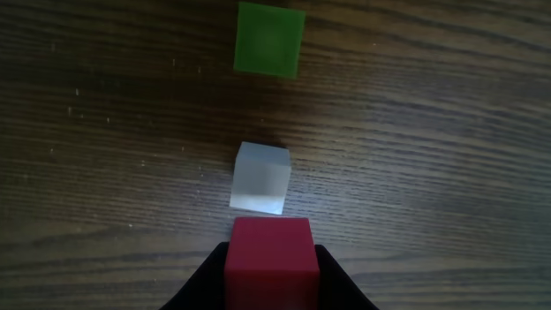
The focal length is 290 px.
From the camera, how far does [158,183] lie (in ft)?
0.53

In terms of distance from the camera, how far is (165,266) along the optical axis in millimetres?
178

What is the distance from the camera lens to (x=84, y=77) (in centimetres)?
14.2

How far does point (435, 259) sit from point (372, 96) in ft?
0.37

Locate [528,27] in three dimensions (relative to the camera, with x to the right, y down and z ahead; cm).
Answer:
(12.0, -6.0, 13.9)

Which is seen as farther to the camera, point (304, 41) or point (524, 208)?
point (524, 208)

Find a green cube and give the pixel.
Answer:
[269,40]

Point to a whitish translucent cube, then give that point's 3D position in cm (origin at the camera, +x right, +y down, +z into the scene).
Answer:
[260, 177], at (-0.8, 1.1, 13.9)

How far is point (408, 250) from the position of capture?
0.581 feet

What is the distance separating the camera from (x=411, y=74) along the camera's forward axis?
144mm

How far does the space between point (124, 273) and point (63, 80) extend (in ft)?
0.40

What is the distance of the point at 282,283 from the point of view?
7.5 centimetres

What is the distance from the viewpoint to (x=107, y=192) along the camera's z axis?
16.1 cm

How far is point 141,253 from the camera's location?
175 mm

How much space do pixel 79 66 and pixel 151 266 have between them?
12.3cm

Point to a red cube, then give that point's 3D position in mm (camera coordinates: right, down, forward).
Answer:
(271, 248), at (-1, 27, 83)

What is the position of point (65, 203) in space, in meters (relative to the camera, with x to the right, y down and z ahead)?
(-0.124, 0.029, 0.163)

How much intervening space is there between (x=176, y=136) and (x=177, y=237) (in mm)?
63

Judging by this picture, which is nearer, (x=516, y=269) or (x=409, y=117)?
(x=409, y=117)

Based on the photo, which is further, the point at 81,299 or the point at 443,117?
the point at 81,299
